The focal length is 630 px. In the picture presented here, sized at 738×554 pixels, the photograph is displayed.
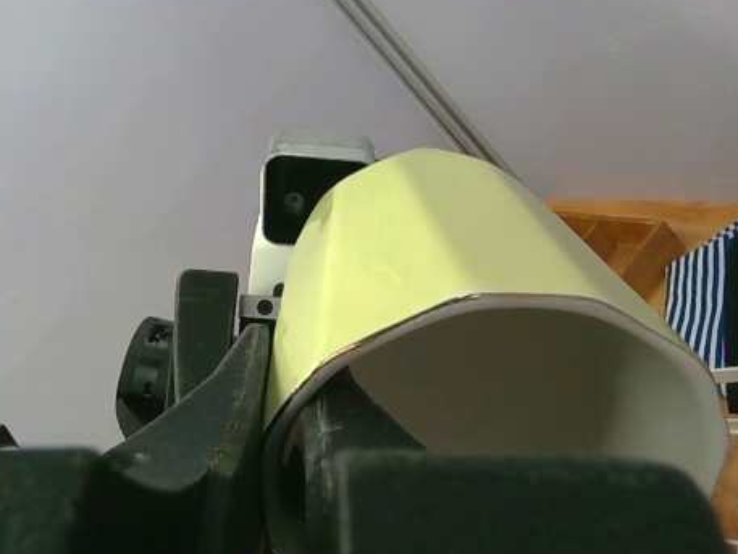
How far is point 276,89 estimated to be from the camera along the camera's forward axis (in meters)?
0.853

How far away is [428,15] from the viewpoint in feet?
2.647

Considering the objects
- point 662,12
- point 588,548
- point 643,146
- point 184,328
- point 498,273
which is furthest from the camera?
point 643,146

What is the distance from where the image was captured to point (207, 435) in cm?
8.3

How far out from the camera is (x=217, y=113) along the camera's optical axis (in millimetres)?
822

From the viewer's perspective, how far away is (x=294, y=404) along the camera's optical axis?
3.89 inches

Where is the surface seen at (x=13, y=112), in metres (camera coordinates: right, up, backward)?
(-0.428, 0.198, -0.715)

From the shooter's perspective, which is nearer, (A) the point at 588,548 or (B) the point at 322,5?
(A) the point at 588,548

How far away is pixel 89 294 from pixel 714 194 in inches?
29.58

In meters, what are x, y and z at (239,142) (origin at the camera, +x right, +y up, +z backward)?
(-0.177, 0.183, -0.842)

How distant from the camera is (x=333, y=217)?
0.485ft

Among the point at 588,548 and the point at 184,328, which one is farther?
the point at 184,328

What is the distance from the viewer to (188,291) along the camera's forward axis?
21.5 centimetres

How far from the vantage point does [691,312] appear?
63.1 cm

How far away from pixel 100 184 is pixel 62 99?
0.371ft

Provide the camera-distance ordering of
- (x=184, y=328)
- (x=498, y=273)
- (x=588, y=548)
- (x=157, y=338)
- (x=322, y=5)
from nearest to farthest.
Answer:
(x=588, y=548) < (x=498, y=273) < (x=184, y=328) < (x=157, y=338) < (x=322, y=5)

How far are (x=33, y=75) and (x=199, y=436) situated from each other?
2.592 feet

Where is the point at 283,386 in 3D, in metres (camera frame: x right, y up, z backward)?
(-0.014, -0.018, -0.104)

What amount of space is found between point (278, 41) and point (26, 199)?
1.278 feet

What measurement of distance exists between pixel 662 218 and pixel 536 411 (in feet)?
2.284

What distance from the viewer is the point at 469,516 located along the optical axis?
1.28 inches

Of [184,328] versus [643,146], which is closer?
[184,328]

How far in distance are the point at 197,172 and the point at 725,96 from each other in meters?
0.601
